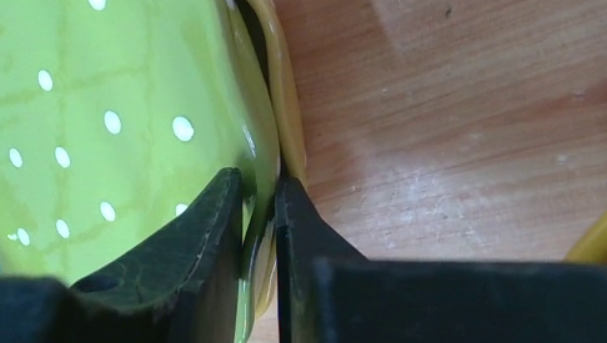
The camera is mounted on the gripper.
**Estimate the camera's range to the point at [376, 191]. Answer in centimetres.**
about 17.1 cm

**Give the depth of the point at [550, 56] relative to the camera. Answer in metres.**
about 0.133 m

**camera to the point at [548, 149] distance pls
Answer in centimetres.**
about 14.3 cm

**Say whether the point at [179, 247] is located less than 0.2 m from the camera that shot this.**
yes

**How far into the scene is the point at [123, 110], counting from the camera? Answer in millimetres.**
about 174 mm

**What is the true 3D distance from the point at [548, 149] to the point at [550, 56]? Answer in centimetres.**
about 2.5 cm

